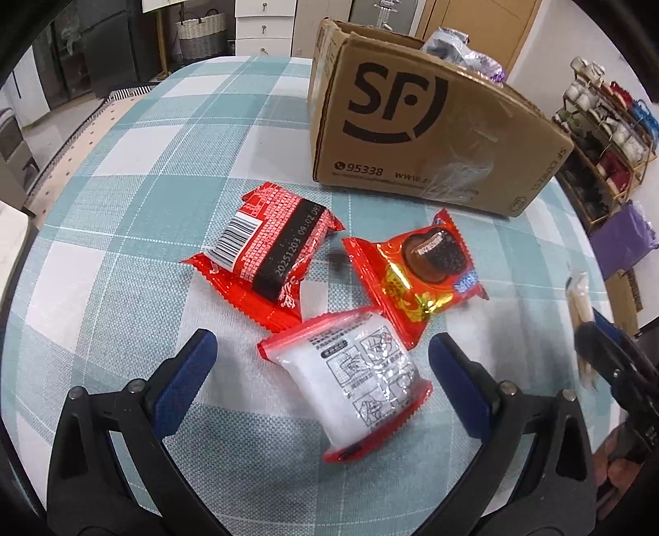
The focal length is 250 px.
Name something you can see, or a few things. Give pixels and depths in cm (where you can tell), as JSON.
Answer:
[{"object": "orange-red chocolate pie packet", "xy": [424, 272], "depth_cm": 15.0}, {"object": "barcode", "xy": [234, 240], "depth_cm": 13.8}, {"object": "shoe rack", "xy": [597, 136]}]

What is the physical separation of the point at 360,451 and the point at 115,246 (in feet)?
0.731

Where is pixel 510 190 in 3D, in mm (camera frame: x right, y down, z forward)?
(191, -70, 197)

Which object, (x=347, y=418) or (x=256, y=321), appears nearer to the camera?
(x=347, y=418)

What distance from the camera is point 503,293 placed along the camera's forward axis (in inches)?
7.46

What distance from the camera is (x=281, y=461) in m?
0.110

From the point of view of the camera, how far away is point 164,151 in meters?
0.214

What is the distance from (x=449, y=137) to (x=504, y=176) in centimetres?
8.2

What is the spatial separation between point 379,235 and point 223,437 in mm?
180

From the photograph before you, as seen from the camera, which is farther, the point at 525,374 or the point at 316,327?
the point at 525,374

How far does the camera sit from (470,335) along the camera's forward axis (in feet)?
0.542

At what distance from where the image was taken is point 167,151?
0.701 ft

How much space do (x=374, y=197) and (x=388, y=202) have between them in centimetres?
1.4

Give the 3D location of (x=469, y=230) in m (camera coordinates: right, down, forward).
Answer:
(0.146, -0.029, 0.220)

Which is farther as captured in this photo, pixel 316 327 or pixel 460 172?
pixel 460 172

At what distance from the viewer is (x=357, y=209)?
8.16 inches

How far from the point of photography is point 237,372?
0.436ft

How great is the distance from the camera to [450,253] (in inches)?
6.21
